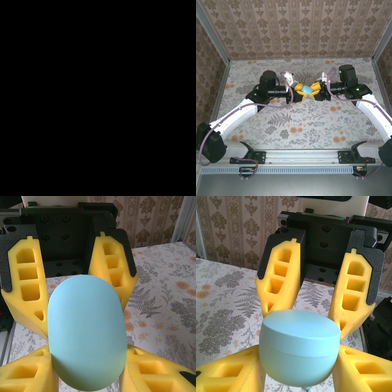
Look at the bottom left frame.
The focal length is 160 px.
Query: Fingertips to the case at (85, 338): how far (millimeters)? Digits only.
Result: 22
